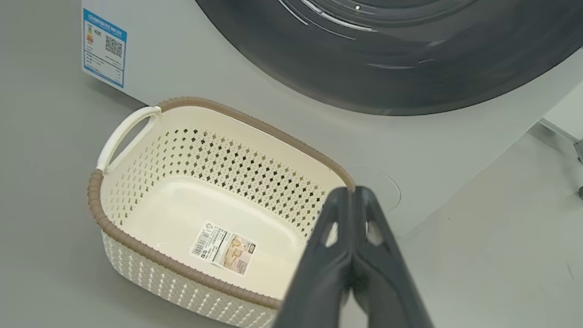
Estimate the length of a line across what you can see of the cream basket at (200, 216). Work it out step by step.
True size ≈ 24.4 cm
Endpoints: (157, 294), (255, 119)
Size in the image = √((255 - 157)² + (294 - 119)²) = 201 px
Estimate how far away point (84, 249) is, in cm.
47.2
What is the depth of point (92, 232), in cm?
49.0
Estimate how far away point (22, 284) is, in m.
0.421
